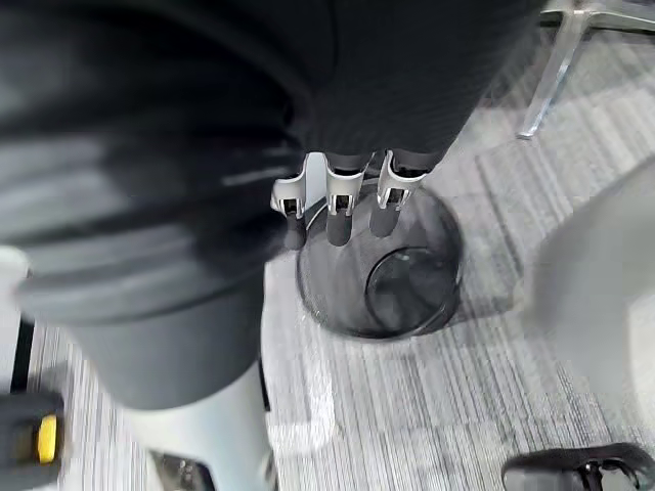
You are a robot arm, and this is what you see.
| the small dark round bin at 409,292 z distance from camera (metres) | 0.60 |
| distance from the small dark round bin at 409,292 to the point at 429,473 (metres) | 0.31 |
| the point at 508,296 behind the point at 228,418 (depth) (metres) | 0.46 |
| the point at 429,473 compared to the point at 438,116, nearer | point at 438,116 |
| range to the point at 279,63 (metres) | 0.05 |
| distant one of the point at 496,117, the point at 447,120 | point at 496,117 |
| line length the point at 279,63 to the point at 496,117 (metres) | 0.69 |
